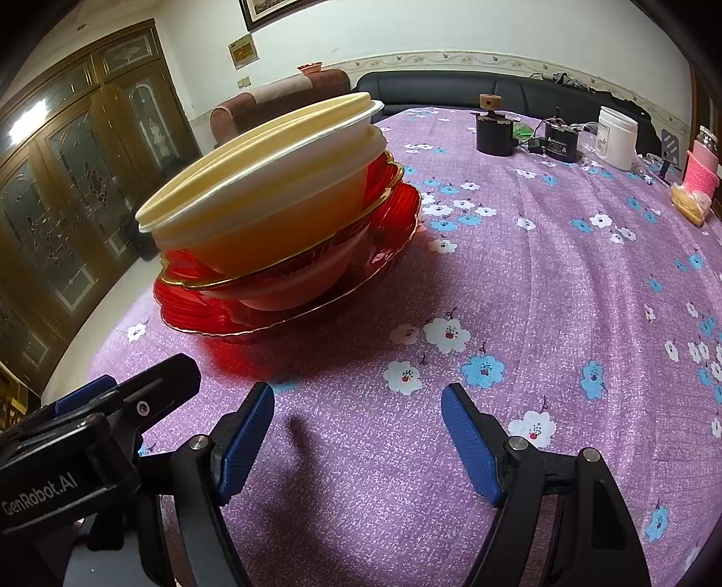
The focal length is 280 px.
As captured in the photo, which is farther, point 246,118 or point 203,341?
point 246,118

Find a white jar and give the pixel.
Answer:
(616, 137)

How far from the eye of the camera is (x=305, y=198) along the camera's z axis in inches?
3.82

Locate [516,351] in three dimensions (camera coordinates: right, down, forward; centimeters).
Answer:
(9.2, 2.3, 13.9)

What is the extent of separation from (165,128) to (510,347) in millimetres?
3554

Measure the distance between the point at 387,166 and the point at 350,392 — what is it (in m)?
0.131

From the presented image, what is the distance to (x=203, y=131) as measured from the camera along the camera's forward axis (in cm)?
231.9

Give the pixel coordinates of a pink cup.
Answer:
[701,174]

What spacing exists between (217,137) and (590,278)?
1.499 m

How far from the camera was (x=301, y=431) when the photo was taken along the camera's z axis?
5.08 inches

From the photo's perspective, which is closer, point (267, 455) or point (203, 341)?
point (267, 455)

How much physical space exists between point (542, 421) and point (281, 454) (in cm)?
13.3

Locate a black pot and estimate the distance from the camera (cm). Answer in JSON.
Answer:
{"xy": [494, 131], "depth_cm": 30.0}

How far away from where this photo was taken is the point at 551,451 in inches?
3.86

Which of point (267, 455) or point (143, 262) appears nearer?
point (267, 455)

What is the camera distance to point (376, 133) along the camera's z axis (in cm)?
11.2

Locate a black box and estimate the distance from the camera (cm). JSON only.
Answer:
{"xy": [560, 144], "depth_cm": 28.5}

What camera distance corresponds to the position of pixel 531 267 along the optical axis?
176 mm

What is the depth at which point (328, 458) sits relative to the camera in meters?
0.119

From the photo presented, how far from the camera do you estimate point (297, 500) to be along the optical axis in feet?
0.343

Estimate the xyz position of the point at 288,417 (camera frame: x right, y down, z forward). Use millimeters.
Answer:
(-36, 55, 135)
